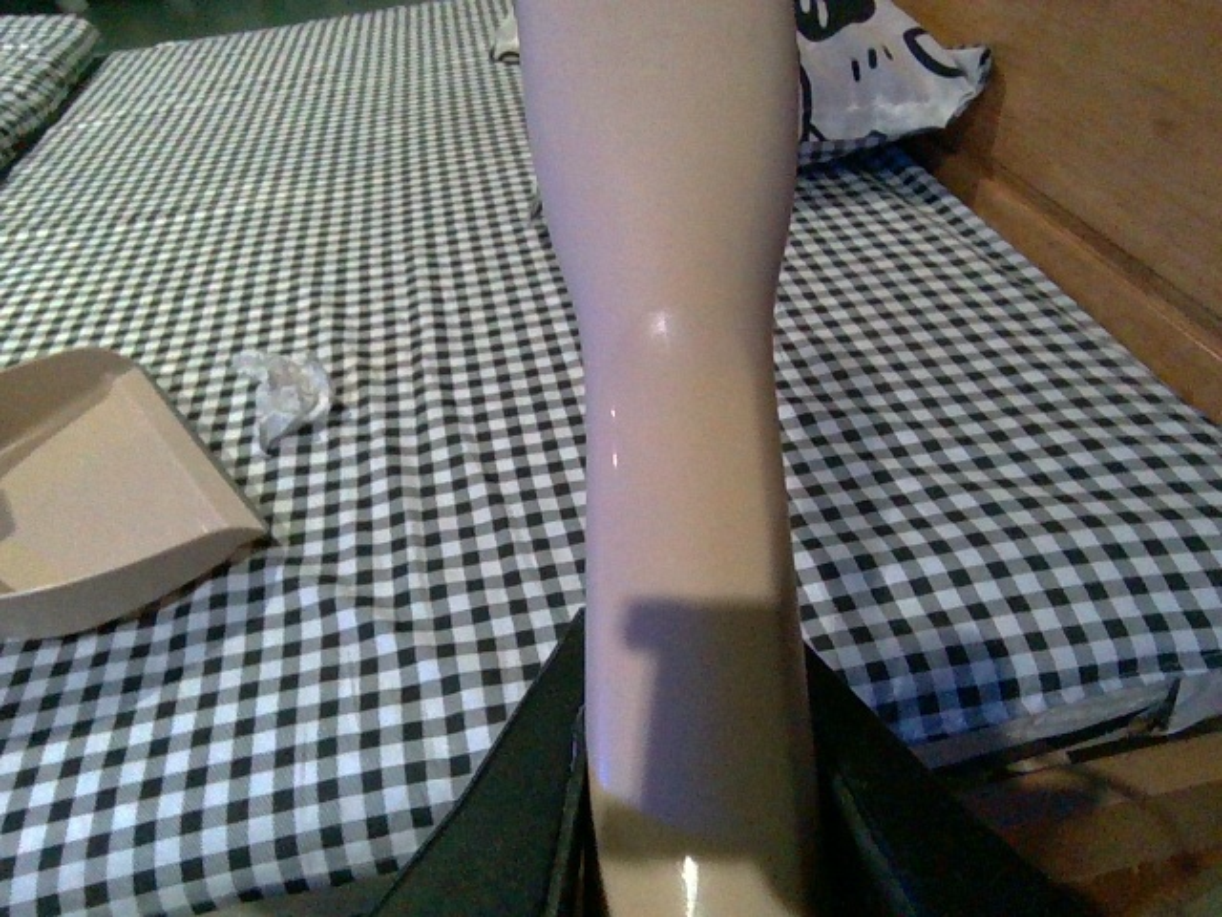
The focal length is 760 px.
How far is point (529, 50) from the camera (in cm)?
10.6
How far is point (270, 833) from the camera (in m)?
0.35
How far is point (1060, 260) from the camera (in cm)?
59.9
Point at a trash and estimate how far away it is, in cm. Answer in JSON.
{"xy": [285, 394], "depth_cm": 53.5}
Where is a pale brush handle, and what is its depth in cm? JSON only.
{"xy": [669, 383], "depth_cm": 8.4}
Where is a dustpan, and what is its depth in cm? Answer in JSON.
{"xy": [98, 497], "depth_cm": 49.6}
